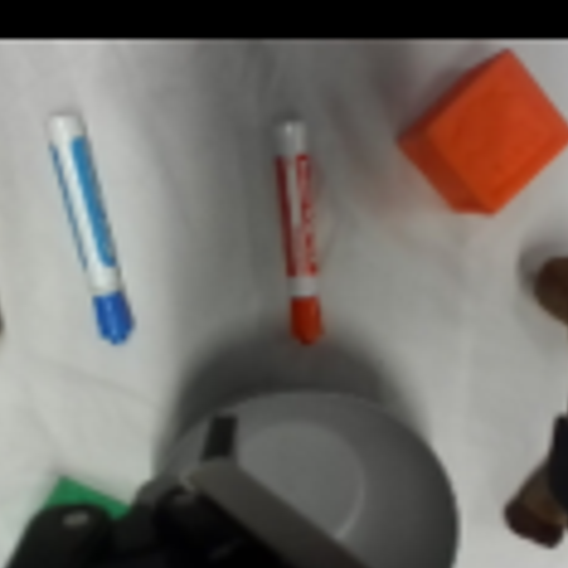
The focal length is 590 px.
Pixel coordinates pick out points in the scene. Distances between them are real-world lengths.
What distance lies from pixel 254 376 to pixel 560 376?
19.1 cm

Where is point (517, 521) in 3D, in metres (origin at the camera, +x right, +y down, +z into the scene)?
(0.148, 0.151, 0.360)

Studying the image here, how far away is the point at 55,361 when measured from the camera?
34.2cm

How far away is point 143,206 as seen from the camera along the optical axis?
335 millimetres

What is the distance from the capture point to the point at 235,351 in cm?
34.9

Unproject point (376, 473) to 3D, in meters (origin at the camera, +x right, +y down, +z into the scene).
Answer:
(0.057, 0.118, 0.354)

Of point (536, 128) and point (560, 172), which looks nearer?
point (536, 128)

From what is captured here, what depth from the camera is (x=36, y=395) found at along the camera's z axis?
344 mm

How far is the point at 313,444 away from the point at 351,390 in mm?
41

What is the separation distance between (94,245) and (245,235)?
0.083 metres

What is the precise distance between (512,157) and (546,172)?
0.220ft

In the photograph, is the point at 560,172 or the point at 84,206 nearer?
the point at 84,206

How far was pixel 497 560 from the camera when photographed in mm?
378

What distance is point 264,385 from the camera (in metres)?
0.353

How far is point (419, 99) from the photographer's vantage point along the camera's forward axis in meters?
0.339

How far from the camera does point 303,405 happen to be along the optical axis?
34.6 cm

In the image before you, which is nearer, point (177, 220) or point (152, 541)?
point (152, 541)

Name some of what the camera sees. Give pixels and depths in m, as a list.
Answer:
- blue marker pen (89, 225): 0.320 m
- round shiny grey metal bowl (317, 478): 0.359 m
- orange cube block (487, 133): 0.292 m
- red marker pen (298, 240): 0.329 m
